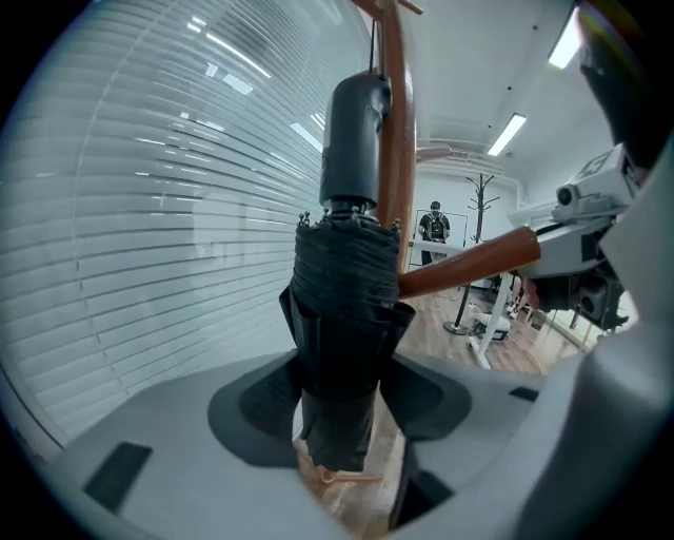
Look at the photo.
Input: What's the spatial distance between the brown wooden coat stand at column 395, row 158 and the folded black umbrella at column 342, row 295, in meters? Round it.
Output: roughly 0.11 m
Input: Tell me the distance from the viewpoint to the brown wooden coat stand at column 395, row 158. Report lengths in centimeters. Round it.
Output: roughly 10 cm
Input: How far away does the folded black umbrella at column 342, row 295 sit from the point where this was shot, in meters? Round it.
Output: roughly 0.07 m
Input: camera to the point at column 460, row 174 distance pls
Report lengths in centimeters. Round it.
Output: roughly 270 cm
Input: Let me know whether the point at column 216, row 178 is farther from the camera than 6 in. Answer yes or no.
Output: yes
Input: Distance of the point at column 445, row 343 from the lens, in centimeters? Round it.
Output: roughly 134 cm
